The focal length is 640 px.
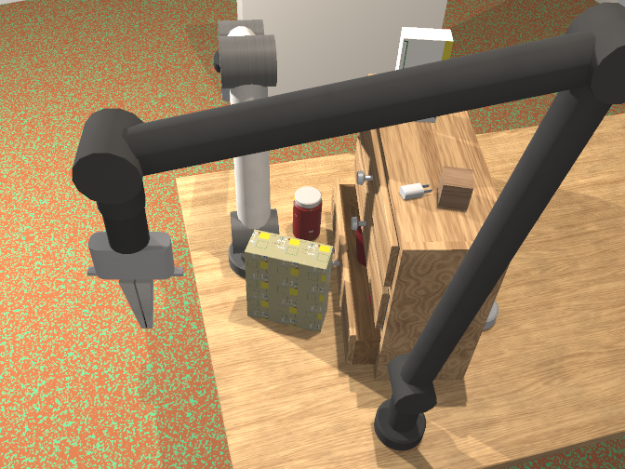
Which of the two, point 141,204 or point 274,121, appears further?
point 141,204

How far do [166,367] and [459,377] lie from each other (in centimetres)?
111.1

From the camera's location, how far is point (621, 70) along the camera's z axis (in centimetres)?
60.5

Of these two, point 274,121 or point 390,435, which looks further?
point 390,435

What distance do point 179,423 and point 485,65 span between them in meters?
1.59

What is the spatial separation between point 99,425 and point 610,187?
159.1 cm

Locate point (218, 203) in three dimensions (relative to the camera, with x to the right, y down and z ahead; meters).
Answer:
(-0.233, -0.077, 1.570)

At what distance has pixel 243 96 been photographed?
1.16 metres

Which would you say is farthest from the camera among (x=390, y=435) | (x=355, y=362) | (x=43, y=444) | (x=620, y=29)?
(x=43, y=444)

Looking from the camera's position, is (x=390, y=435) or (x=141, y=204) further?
(x=390, y=435)

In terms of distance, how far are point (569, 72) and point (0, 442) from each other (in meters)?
1.85

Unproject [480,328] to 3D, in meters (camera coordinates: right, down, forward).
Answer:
(0.297, 0.167, 1.131)

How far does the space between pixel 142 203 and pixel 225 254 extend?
0.75 m

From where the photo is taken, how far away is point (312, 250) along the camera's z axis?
3.943 feet

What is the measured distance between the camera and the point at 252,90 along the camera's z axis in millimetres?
1154

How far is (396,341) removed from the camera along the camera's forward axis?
114.6 centimetres

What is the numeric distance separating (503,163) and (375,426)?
88.3cm

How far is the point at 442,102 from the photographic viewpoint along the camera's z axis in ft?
2.06

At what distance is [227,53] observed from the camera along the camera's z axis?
3.632ft

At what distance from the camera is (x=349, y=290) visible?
124.4cm

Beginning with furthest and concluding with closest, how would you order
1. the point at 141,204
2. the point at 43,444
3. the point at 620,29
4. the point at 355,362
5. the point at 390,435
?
the point at 43,444, the point at 355,362, the point at 390,435, the point at 141,204, the point at 620,29

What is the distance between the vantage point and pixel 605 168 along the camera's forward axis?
1.73 metres

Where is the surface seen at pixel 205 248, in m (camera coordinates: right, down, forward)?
(-0.247, 0.033, 1.462)
